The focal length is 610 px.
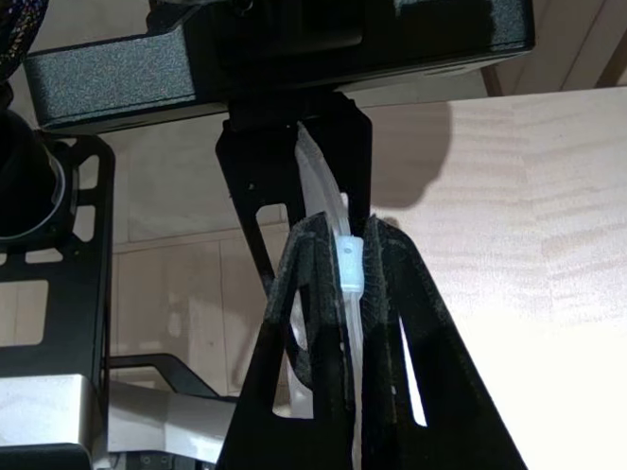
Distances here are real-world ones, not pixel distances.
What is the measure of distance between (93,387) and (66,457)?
5.3 centimetres

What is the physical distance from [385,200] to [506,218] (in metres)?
0.07

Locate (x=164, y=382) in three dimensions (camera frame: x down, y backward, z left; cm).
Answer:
(21.4, -87.2, 21.8)

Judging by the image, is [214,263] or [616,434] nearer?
[616,434]

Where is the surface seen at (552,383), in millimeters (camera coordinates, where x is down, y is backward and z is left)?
(73, -299, -117)

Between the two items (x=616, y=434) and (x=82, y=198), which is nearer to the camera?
(x=616, y=434)

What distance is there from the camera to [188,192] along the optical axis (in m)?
1.27

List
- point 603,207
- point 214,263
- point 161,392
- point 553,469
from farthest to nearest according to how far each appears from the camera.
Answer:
point 214,263, point 161,392, point 603,207, point 553,469

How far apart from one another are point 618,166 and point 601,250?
53 millimetres

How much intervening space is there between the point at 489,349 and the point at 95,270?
1.089 feet

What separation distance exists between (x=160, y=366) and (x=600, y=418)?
693 mm

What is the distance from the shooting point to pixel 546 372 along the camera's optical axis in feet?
0.99

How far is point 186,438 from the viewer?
799mm

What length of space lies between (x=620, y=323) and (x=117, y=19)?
58.73 inches

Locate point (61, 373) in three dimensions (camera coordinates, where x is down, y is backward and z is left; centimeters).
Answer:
(10.5, -45.5, 19.2)

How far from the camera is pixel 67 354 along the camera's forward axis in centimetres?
46.3

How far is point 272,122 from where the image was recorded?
193 millimetres

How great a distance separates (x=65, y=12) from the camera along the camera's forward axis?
5.120 ft

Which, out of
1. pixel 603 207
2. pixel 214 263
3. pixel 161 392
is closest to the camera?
pixel 603 207

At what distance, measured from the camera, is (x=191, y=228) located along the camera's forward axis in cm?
122.5

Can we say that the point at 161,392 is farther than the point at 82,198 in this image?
Yes

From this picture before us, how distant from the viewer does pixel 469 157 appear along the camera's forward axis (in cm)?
35.6

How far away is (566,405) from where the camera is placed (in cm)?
29.5
